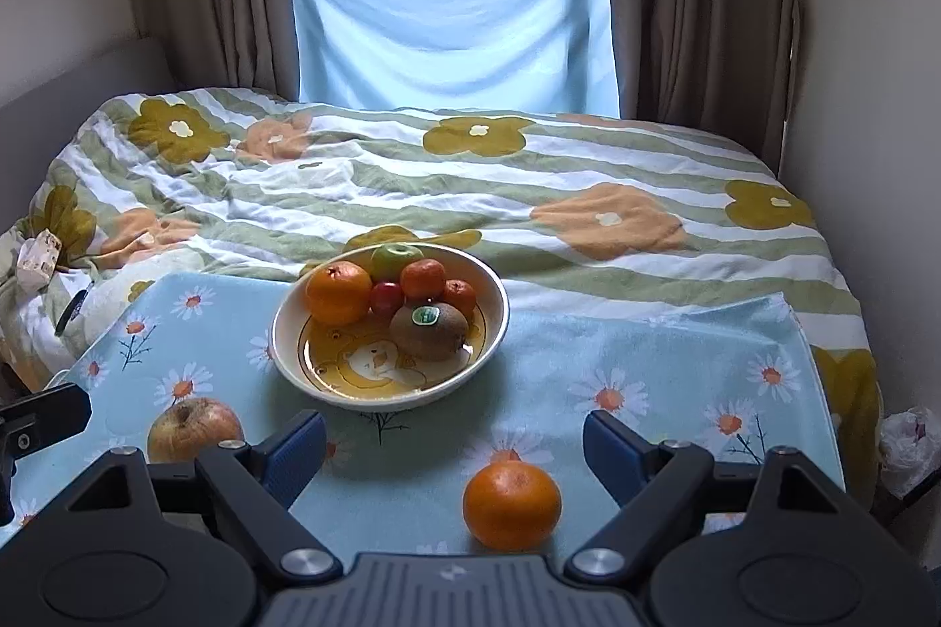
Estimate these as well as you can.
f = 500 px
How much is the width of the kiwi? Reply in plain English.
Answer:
43 mm, roughly.
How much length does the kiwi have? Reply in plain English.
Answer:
I make the kiwi about 62 mm.
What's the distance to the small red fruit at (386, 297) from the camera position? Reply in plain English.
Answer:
Estimated at 416 mm.
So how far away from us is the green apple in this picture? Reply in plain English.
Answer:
Close to 435 mm.
